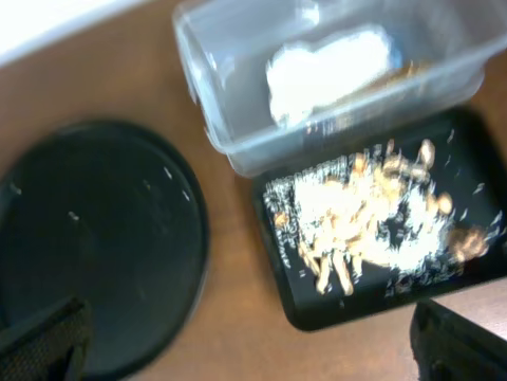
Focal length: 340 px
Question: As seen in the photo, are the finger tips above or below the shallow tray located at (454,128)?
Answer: below

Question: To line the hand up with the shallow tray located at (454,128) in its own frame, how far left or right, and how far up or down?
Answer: 9.6 inches to the right; 1.2 inches down

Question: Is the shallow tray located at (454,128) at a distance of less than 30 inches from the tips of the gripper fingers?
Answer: yes

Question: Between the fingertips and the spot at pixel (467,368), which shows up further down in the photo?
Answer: the spot at pixel (467,368)

